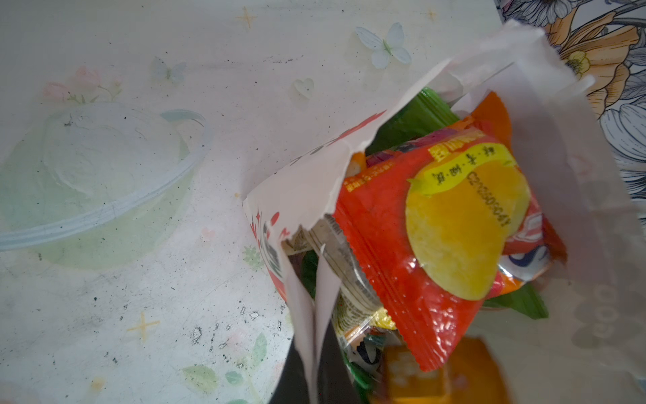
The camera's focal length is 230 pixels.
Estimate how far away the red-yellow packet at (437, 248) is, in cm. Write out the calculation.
True span ~ 8.1 cm
Endpoints: (371, 284), (529, 199)
Span in pixels = sqrt((529 - 371)**2 + (284 - 199)**2) = 179 px
Depth = focal length * true span / span in pixels = 230 * 8.1 / 179 = 10.4 cm
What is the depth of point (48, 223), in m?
0.259
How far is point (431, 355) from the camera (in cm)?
9.4
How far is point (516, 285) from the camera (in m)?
0.132
